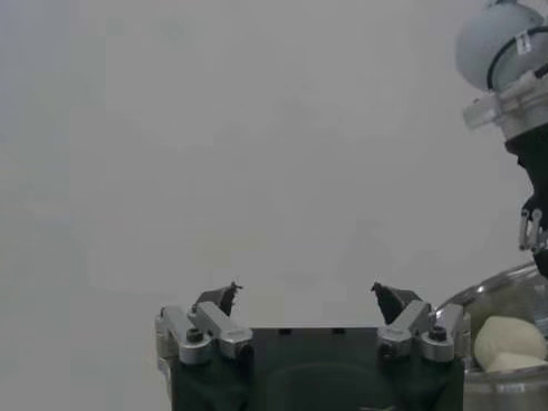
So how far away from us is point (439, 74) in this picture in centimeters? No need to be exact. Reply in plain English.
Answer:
The depth is 74 cm.
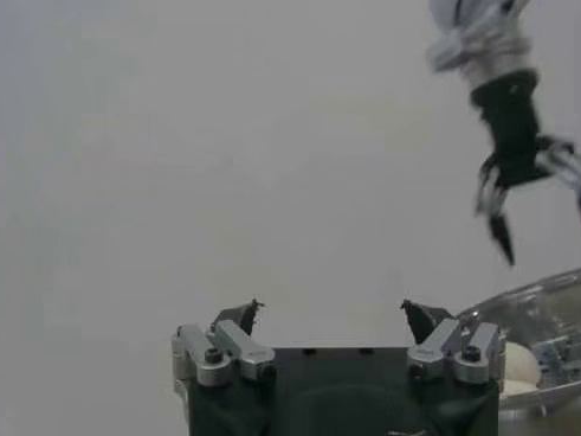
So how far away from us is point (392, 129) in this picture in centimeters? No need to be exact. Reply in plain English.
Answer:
The depth is 74 cm.
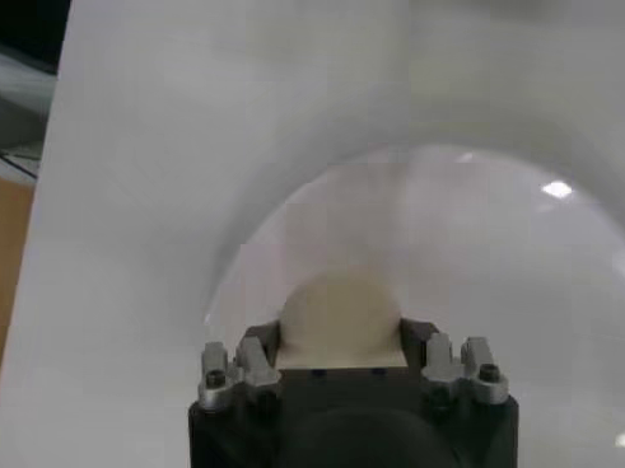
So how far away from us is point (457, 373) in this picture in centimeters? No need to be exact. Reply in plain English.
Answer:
The depth is 16 cm.
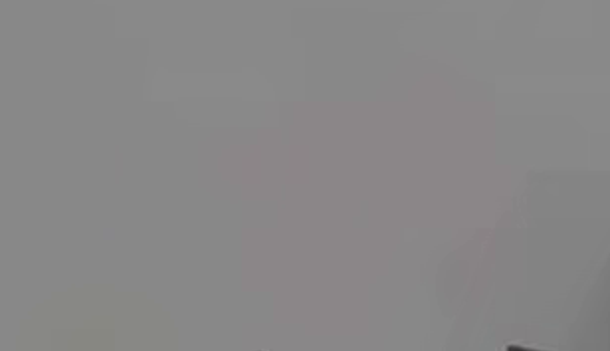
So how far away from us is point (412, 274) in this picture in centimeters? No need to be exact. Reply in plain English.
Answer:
The depth is 56 cm.
